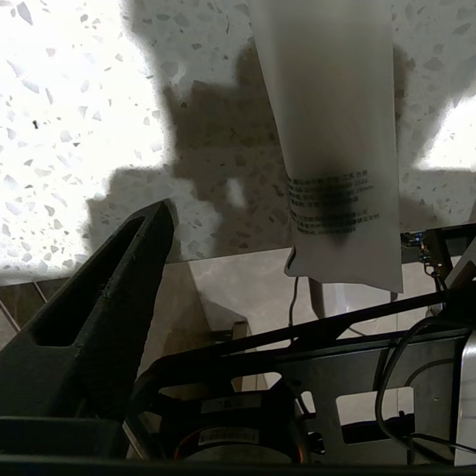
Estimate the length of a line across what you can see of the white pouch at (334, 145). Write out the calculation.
Physical span: about 2.9 cm
Edge pixels: (282, 148), (395, 143)
Apparent span = sqrt((395 - 282)^2 + (148 - 143)^2) = 113 px
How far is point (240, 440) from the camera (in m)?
0.270
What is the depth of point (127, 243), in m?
0.108
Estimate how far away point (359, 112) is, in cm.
10.3
